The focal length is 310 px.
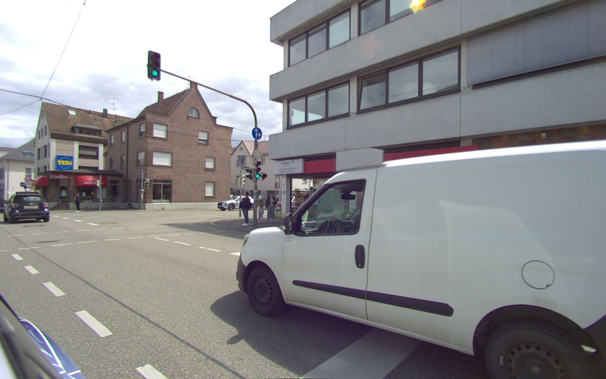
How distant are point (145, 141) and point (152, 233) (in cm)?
2350

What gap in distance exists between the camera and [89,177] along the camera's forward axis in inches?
1366

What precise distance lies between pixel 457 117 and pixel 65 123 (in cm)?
5597

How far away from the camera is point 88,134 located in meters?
51.9

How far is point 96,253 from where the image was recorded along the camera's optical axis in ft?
26.1

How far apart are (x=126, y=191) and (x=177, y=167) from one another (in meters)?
8.02

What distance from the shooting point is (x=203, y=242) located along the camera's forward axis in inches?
400

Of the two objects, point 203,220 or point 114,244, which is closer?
point 114,244

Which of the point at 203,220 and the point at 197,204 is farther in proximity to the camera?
the point at 197,204

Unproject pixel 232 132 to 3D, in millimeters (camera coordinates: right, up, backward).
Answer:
(-8549, 7112, -40934)

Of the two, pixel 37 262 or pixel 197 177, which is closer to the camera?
pixel 37 262

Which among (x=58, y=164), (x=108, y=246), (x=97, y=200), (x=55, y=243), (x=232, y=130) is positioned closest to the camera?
(x=108, y=246)

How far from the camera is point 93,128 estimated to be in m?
49.6

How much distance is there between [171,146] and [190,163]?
9.54 feet

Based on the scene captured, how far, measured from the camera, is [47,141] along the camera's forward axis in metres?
46.8

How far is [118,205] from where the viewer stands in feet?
117

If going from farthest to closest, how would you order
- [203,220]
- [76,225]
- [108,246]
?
[203,220], [76,225], [108,246]

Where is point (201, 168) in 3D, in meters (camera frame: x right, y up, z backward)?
(-11.58, 2.35, -37.63)

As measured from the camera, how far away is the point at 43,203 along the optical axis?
1654 cm

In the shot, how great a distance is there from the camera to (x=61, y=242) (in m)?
10.3

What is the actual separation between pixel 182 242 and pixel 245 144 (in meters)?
43.1

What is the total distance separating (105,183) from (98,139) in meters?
18.2

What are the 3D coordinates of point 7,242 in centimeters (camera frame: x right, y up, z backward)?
(-936, -169, -1013)
